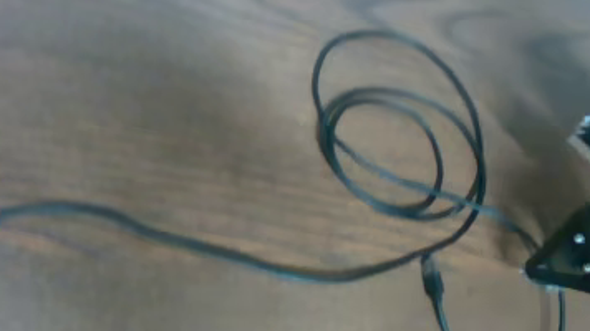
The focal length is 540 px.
**What distance is pixel (236, 292) from the camera at?
A) 19.1 centimeters
B) 37.8 centimeters**
B)

**what is distance between pixel (236, 292) and pixel (275, 73)
A) 78.4 centimeters
B) 37.9 centimeters
C) 162.1 centimeters
D) 18.4 centimeters**
D)

**distance from camera to pixel (275, 73)?
A) 25.7 centimeters
B) 45.8 centimeters**
B)

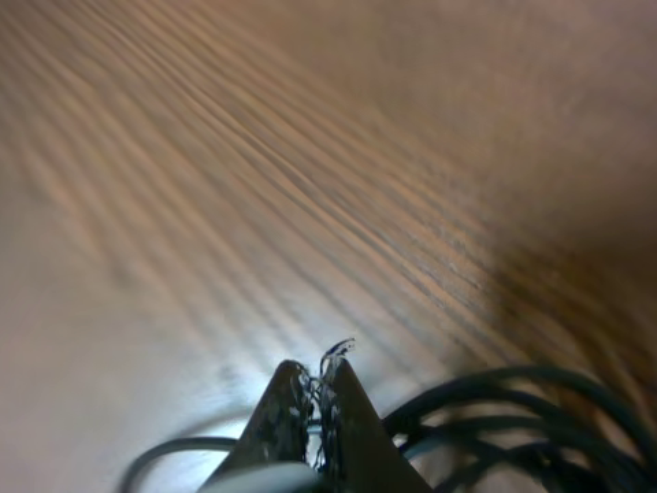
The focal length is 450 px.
**What distance is pixel (656, 196) from the camera at?
A) 8.0 centimeters
B) 14.3 centimeters**
B)

**what is distance between pixel (656, 196) and pixel (279, 273)
A) 13.3 centimeters
B) 23.9 centimeters
C) 42.9 centimeters**
A)

**distance from camera to pixel (383, 129)?
A) 26.2 centimeters
B) 11.8 centimeters
C) 7.9 centimeters
D) 17.6 centimeters**
D)

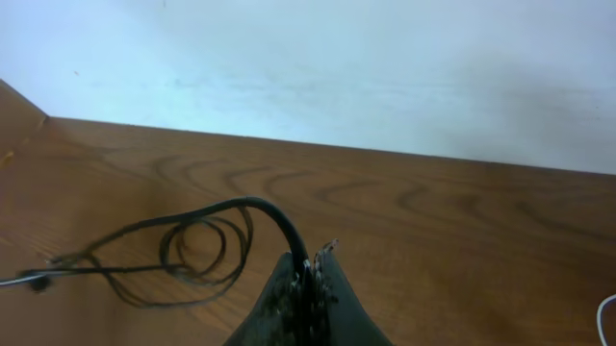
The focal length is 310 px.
**What distance is pixel (551, 283) from the camera at?
A) 22.6 centimeters
B) 38.4 centimeters
C) 13.3 centimeters
D) 7.9 centimeters**
B)

**what is distance between pixel (264, 297) and pixel (551, 283)
A) 29.9 centimeters
B) 45.8 centimeters**
B)

**distance from camera to pixel (264, 297)?
A) 1.6 centimeters
B) 7.0 centimeters
C) 3.4 centimeters**
B)

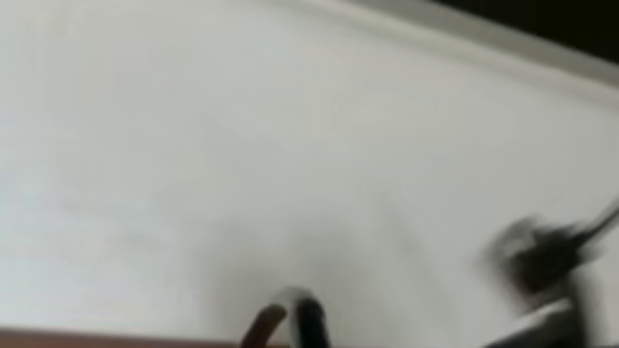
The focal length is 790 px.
**What distance is pixel (66, 114) from the camera at?
A) 58.3 centimeters
B) 110.6 centimeters**
A)

**what is distance between pixel (93, 119) and pixel (322, 80)
A) 18.4 centimeters
B) 35.9 centimeters**
A)

**distance from camera to pixel (141, 141)?
A) 61.9 centimeters
B) 39.7 centimeters
C) 96.6 centimeters
D) 25.4 centimeters**
A)

